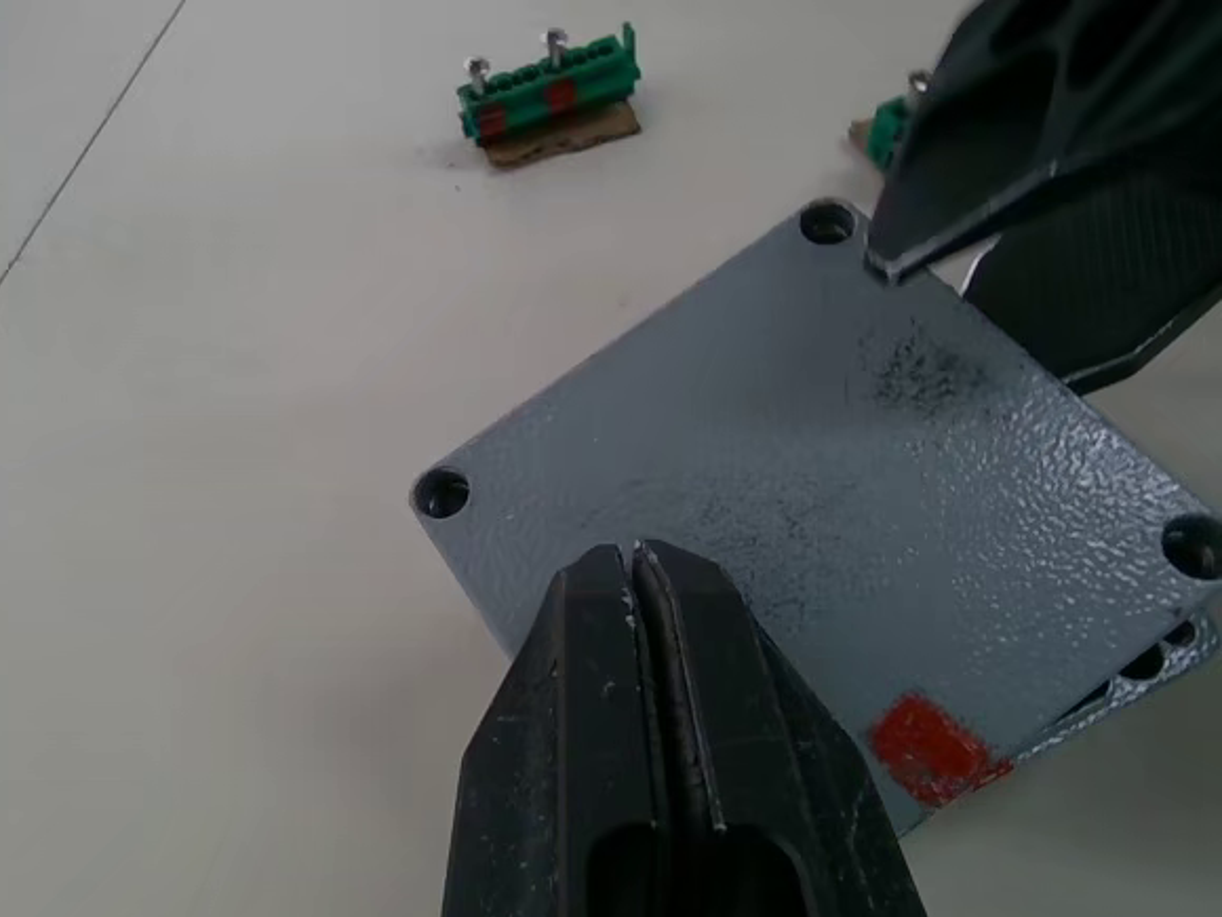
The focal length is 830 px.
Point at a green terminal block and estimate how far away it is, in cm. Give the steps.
Position in the image: (593, 74)
Edge pixels: (462, 106), (638, 63)
Apparent span = √((638 - 462)² + (106 - 63)²) = 181 px
Actual span ≈ 4.5 cm
Distance from the camera = focal length × actual span / apparent span = 830 × 4.5 / 181 = 20.6 cm
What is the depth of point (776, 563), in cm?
10.5
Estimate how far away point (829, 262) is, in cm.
11.5
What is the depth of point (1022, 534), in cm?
10.0
